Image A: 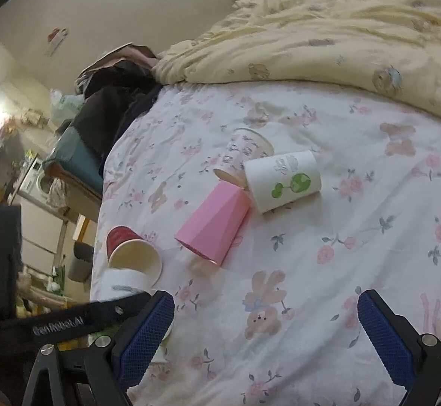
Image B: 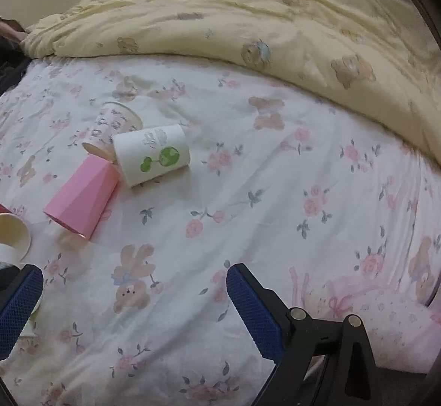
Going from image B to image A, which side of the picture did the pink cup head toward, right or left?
Right.

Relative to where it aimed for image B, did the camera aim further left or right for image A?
Left.

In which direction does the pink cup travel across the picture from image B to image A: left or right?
Right.

